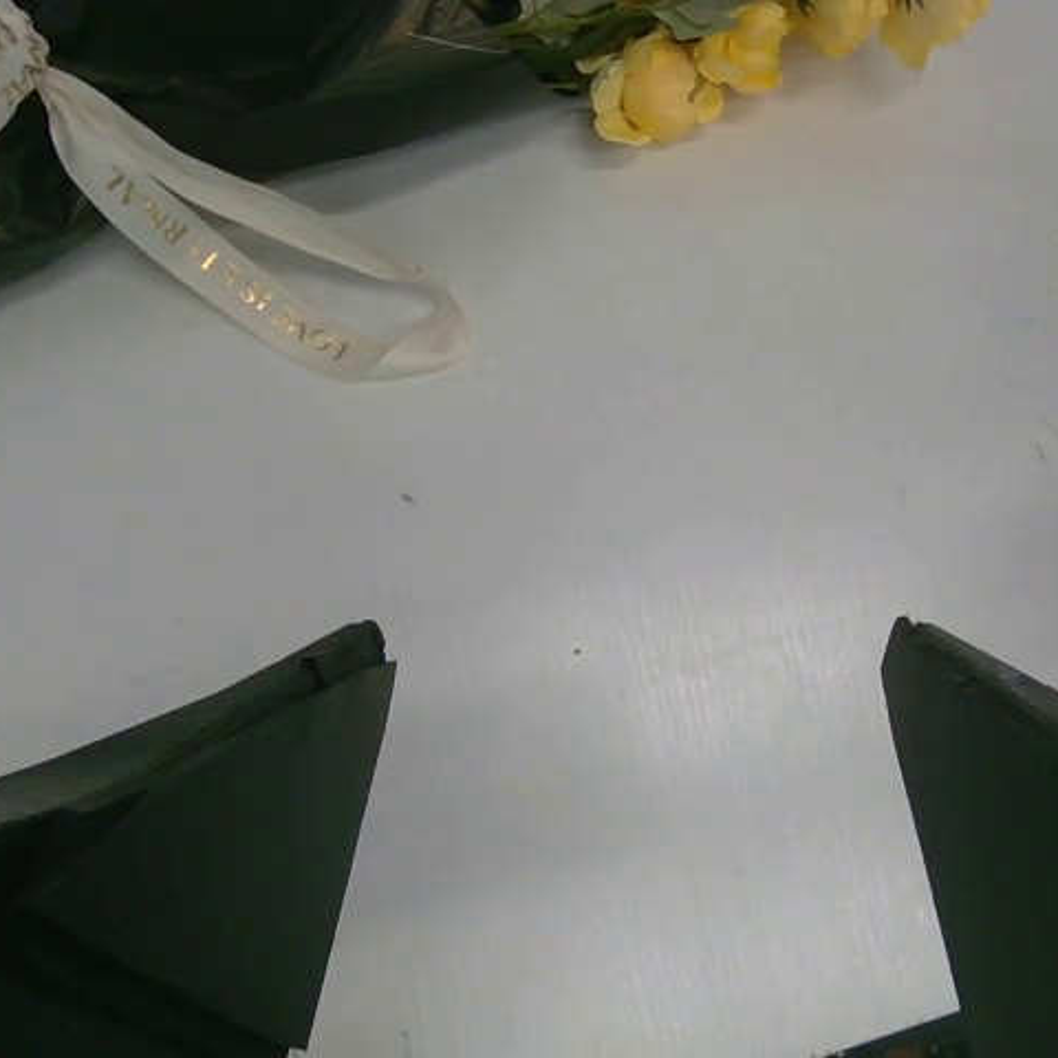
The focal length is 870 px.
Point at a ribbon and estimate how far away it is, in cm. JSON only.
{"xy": [144, 186], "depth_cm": 34.4}
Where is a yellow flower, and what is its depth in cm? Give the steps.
Position in the image: (741, 56)
Edges: (703, 37), (779, 50)
Apparent size = sqrt((779 - 703)**2 + (50 - 37)**2) = 77 px
Physical size ~ 3.4 cm
Distance = focal length * physical size / apparent size = 870 * 3.4 / 77 = 38.4 cm
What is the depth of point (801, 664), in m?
0.400
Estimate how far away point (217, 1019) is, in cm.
9.0
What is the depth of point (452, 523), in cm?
38.4
